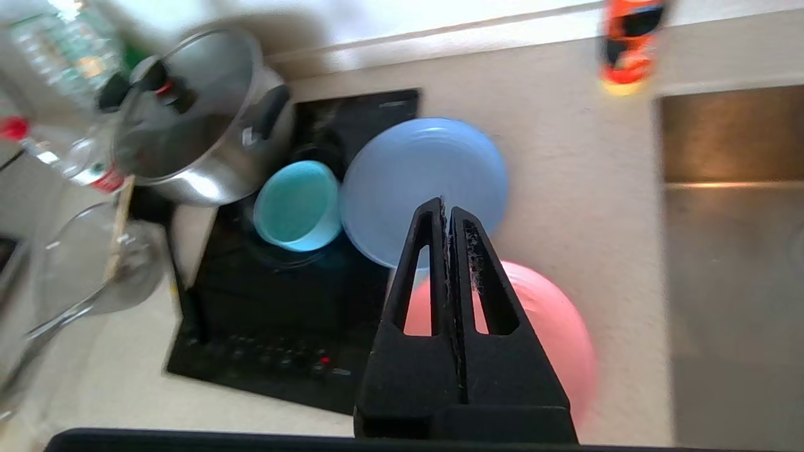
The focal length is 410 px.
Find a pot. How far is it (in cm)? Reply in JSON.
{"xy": [205, 129], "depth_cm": 55.0}
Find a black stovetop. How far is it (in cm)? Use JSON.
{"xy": [274, 341], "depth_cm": 51.1}
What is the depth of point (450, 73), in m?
0.55
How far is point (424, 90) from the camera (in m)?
0.56
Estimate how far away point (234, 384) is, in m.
0.51
